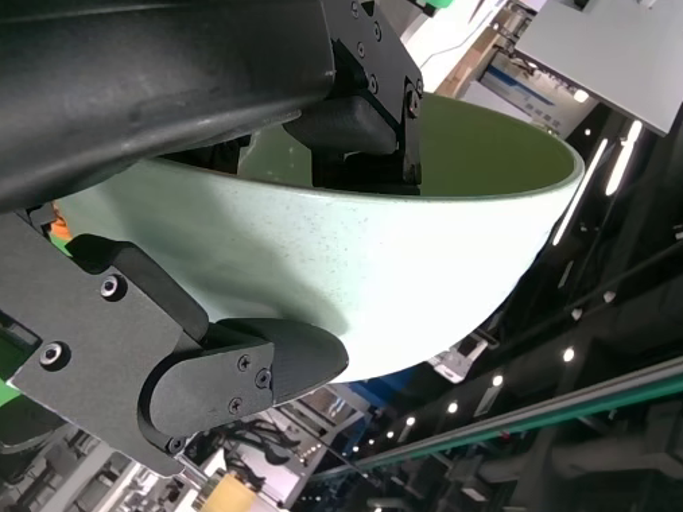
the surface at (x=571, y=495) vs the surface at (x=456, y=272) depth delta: 4.82m
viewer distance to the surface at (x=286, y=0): 0.08m
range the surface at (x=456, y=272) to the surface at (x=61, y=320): 0.08m
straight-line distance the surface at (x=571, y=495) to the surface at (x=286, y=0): 5.79m
